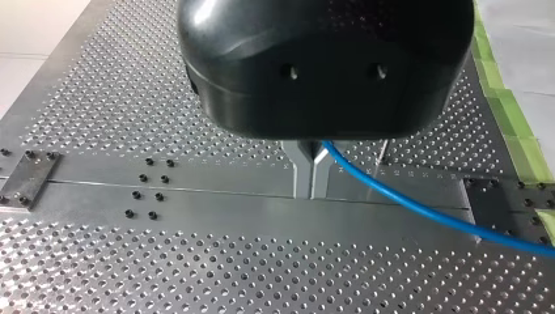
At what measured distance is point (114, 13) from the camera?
0.840 meters

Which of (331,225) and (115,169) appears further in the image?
(115,169)

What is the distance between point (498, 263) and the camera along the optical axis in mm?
482

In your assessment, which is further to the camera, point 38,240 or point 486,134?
point 486,134

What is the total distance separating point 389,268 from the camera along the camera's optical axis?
47.5 cm

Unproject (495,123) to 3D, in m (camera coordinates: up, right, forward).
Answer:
(0.074, 0.344, 0.644)

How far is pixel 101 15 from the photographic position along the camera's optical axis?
32.92 inches

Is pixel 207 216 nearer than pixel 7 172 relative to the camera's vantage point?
Yes

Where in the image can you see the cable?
(419, 211)

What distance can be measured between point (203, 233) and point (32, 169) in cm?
26.8

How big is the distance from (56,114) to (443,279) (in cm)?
61.2

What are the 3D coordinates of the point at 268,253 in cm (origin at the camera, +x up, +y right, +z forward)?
(-10.2, -1.6, 48.5)

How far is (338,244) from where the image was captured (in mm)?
497

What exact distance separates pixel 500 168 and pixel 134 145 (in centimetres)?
54.1

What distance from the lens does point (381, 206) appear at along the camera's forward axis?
21.05 inches

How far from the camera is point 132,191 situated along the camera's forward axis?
0.540 metres

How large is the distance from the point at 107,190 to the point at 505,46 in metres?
0.782

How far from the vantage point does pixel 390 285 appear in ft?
1.513
